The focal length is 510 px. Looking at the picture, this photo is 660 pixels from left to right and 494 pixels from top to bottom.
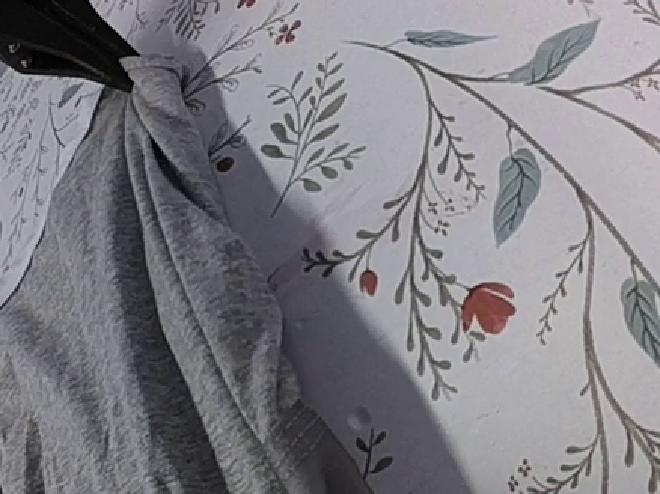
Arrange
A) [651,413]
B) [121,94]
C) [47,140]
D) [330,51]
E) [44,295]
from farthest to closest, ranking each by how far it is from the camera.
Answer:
1. [47,140]
2. [121,94]
3. [44,295]
4. [330,51]
5. [651,413]

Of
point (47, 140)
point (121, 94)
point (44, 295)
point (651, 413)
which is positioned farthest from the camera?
point (47, 140)

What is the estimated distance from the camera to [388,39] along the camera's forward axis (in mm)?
148

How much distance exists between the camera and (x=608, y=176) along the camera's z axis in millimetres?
97

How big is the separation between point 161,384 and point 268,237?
0.169ft

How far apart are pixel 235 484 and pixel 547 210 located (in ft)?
0.315

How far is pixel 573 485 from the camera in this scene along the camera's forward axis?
0.263 ft

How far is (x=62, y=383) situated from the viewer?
0.160 metres

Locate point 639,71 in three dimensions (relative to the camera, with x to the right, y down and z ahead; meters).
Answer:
(0.071, -0.042, 0.100)

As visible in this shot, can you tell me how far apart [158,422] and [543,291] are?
3.92 inches

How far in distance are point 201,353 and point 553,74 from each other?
113 mm

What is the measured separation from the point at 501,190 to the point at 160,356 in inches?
3.97

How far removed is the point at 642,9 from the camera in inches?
4.08

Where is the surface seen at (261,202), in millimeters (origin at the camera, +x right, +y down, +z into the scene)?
(-21, -13, 153)

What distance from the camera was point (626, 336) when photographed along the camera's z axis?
0.085 metres

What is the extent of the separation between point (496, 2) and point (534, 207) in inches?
2.60

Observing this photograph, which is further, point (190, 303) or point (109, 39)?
point (109, 39)

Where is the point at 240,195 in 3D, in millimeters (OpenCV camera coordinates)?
(-28, -16, 160)

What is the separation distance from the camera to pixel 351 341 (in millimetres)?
118

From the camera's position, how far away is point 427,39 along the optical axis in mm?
139

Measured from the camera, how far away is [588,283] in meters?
0.093

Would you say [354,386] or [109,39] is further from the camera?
[109,39]

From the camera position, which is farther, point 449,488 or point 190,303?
point 190,303
